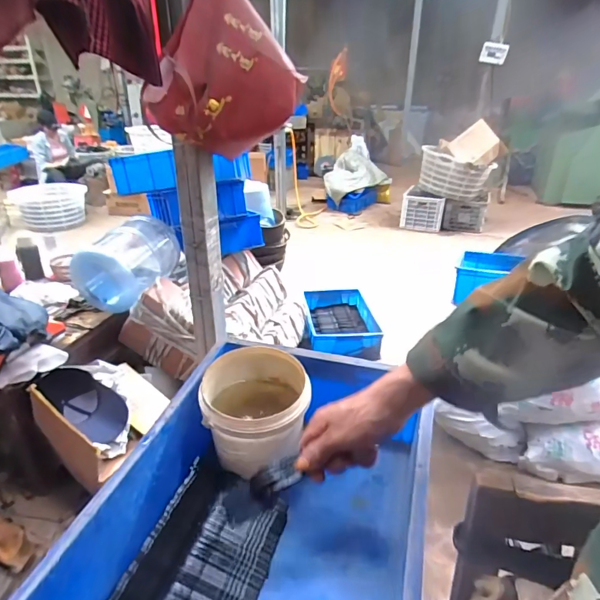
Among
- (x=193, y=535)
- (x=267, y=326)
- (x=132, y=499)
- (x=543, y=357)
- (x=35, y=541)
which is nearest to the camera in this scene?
(x=543, y=357)

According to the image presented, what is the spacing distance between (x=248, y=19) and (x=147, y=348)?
1198 millimetres

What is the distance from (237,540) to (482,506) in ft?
1.052

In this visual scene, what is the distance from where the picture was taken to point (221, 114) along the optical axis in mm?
1004

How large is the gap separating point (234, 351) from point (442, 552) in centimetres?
100.6

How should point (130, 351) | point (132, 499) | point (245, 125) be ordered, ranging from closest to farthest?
point (132, 499) → point (245, 125) → point (130, 351)

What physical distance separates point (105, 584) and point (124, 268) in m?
1.236

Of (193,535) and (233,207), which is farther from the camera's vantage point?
(233,207)

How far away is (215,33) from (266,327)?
3.937 feet

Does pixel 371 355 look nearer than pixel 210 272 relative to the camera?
No

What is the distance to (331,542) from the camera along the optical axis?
1.783 ft

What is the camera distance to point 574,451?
4.699 feet

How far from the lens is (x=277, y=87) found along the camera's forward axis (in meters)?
1.030

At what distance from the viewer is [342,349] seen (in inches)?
81.51

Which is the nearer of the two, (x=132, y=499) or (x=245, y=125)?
(x=132, y=499)

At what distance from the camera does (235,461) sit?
23.84 inches

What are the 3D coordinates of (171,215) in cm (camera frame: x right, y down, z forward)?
(-56.4, -36.8, 182.2)

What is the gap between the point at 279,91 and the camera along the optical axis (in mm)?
1038

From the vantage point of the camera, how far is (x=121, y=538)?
479 millimetres

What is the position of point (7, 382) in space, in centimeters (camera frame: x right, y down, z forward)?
(-86.1, 24.2, 119.9)

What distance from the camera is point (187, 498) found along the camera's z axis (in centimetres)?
58.5

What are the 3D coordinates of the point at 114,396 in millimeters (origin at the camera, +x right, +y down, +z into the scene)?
(-585, 305, 1294)

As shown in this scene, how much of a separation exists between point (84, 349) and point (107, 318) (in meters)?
0.140
